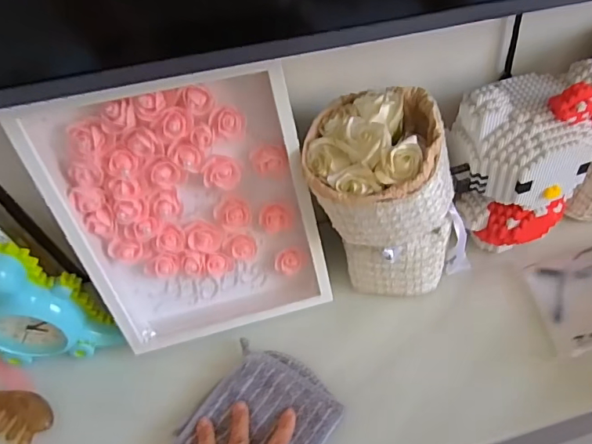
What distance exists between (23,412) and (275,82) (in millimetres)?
406

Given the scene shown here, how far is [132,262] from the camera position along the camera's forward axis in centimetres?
49.5

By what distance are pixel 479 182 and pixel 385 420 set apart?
261 millimetres

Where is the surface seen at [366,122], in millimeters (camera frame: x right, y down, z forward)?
(65, -89, 421)

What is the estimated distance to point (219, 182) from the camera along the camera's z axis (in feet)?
1.53

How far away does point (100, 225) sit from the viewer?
0.47m

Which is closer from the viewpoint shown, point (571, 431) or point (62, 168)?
point (62, 168)

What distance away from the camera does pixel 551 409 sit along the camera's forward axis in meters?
0.43

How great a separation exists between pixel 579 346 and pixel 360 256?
0.25 m

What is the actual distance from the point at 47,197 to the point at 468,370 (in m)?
0.43

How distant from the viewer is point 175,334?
526 millimetres

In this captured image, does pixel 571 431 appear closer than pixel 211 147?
No

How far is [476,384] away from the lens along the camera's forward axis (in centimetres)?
45.9

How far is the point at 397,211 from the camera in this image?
0.40 metres

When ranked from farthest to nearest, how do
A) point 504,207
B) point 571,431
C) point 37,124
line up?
point 571,431 > point 504,207 > point 37,124

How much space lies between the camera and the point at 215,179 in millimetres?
464

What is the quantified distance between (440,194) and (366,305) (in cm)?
17.9

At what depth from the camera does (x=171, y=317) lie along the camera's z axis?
541 mm

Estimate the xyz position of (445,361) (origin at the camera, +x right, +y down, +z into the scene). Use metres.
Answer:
(0.162, 0.151, 0.483)

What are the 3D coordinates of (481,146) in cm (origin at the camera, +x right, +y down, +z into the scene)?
(18.2, -7.4, 44.0)

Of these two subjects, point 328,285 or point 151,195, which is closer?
point 151,195

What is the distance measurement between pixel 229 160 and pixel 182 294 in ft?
0.56

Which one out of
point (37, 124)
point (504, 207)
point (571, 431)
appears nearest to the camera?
point (37, 124)
